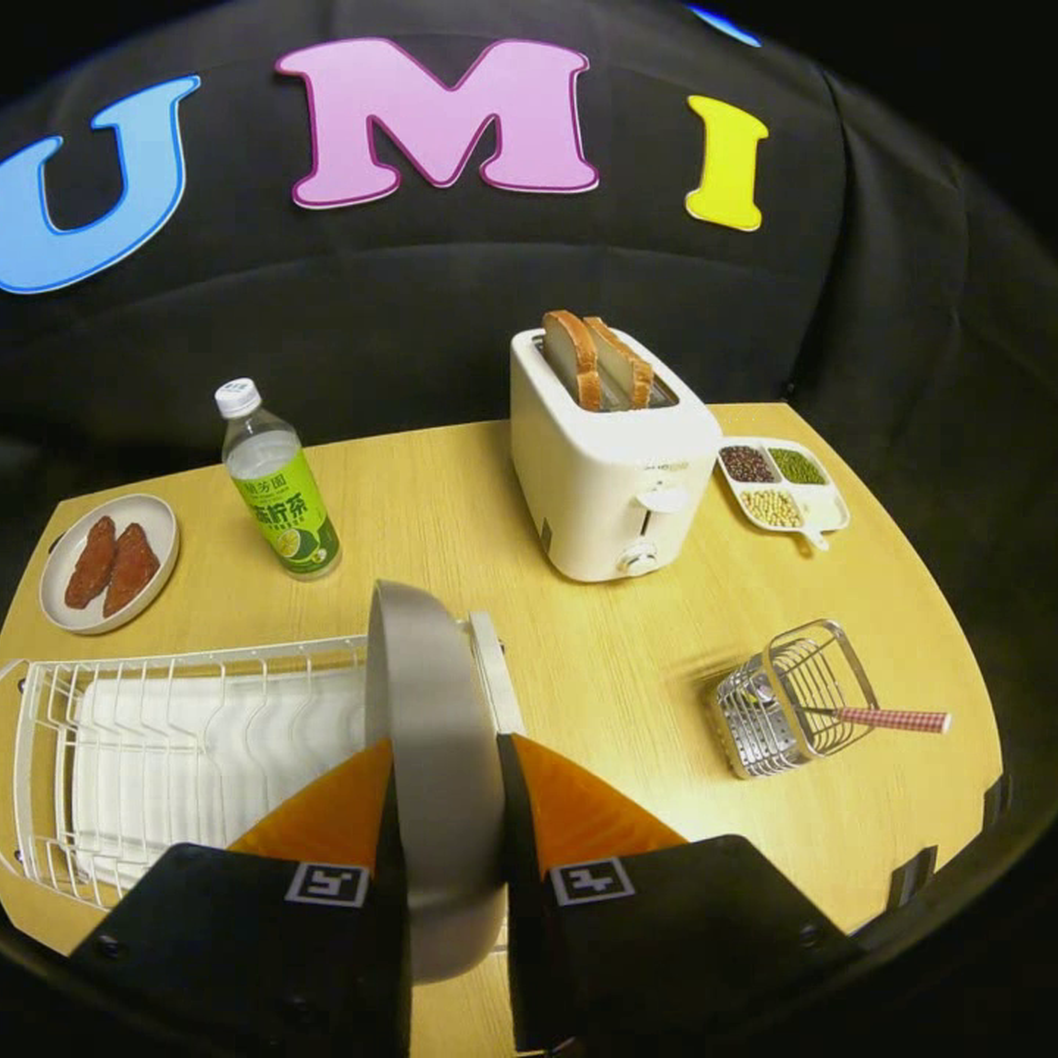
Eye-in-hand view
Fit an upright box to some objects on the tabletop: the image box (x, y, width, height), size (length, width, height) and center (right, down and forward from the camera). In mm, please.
1. white toaster: [510, 328, 213, 254]; [162, 140, 172]; [60, -53, 403] mm

